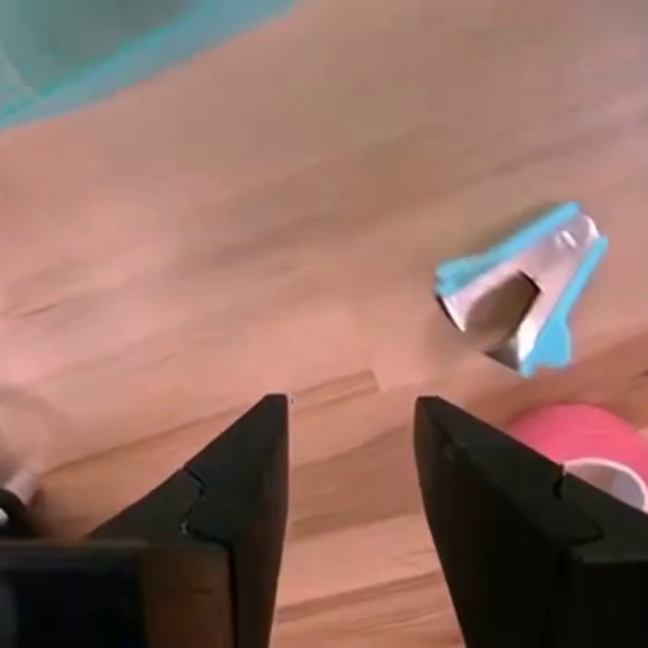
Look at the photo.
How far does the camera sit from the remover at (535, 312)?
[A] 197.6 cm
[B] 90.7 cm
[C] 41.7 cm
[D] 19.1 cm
D

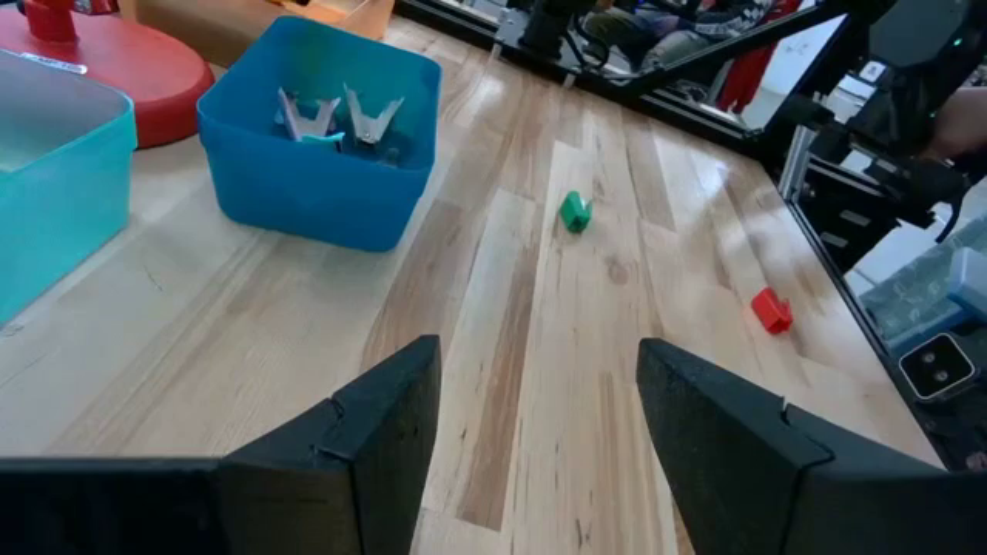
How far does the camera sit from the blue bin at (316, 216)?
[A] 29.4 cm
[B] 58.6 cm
A

